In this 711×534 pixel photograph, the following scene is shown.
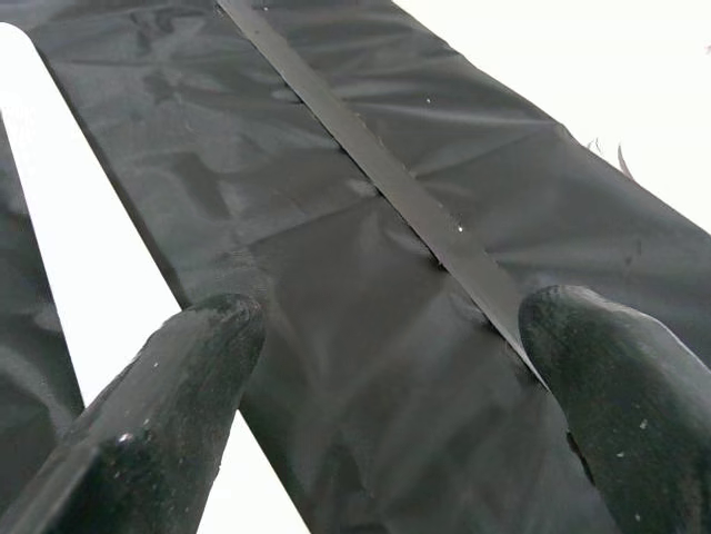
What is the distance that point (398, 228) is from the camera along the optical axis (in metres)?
0.214

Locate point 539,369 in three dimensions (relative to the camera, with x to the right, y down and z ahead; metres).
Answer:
(0.040, 0.024, 0.097)

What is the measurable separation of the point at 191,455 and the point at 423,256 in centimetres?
15.1

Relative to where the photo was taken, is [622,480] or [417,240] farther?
[417,240]

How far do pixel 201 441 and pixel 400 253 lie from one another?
0.479 ft

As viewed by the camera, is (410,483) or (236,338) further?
(410,483)

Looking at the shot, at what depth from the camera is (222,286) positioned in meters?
0.195

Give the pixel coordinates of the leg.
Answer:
(67,224)

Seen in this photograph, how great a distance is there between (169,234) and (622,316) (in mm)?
184

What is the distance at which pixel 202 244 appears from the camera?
20.5cm

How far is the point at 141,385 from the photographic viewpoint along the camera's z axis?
6.3cm

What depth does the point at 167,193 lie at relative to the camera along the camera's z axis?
0.716 feet

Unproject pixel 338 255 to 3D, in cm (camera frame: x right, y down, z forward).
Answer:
(-0.7, -0.2, 20.3)

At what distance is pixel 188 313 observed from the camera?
8.2cm

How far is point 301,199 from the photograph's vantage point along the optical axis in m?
0.222

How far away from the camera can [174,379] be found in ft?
0.213

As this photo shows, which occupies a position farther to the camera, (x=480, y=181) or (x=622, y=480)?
(x=480, y=181)
